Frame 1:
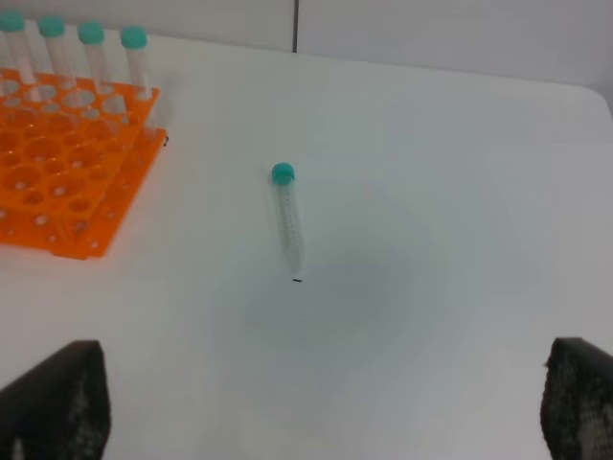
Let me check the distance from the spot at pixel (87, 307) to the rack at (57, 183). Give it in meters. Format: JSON {"value_m": 0.105}
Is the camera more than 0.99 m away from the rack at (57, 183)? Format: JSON {"value": false}
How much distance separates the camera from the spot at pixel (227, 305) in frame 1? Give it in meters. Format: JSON {"value_m": 0.459}
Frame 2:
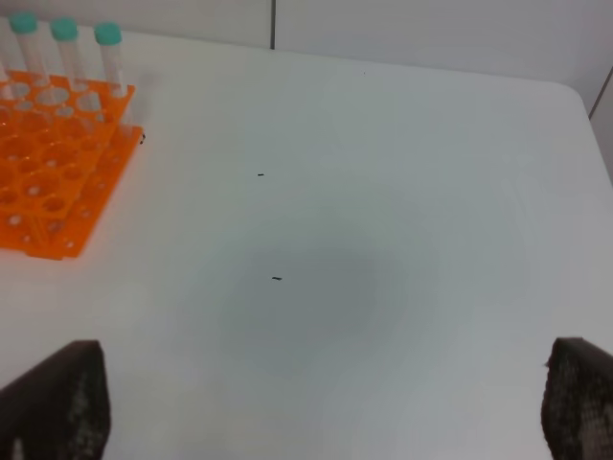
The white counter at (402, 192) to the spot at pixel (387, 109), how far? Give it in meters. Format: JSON {"value_m": 0.131}
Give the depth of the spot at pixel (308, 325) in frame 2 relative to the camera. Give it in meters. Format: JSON {"value_m": 0.450}
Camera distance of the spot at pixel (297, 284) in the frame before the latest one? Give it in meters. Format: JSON {"value_m": 0.476}
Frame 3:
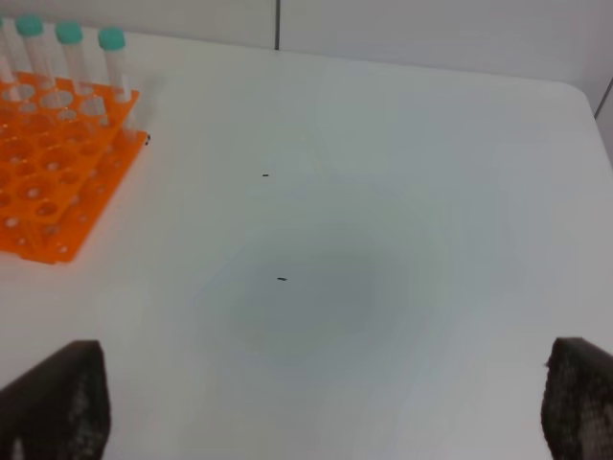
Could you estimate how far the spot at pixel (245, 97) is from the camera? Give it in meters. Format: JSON {"value_m": 0.644}
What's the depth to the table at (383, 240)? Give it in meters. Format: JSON {"value_m": 0.513}
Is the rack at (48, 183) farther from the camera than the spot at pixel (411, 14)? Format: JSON {"value": false}
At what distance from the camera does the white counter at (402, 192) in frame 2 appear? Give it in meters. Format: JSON {"value_m": 0.557}
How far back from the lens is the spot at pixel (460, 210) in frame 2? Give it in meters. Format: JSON {"value_m": 0.545}
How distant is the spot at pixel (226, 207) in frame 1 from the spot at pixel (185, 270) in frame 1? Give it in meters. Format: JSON {"value_m": 0.079}
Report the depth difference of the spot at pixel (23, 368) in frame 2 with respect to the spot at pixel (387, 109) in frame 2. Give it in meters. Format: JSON {"value_m": -0.232}
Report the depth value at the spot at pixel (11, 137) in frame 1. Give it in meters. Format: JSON {"value_m": 0.510}
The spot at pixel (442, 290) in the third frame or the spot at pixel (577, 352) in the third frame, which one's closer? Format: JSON {"value": "spot at pixel (577, 352) in the third frame"}
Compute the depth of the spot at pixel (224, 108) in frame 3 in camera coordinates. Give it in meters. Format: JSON {"value_m": 0.629}
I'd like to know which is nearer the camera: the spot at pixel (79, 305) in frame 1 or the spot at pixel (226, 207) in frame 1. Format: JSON {"value": "spot at pixel (79, 305) in frame 1"}
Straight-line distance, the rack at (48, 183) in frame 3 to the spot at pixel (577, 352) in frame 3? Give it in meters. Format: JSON {"value_m": 0.450}
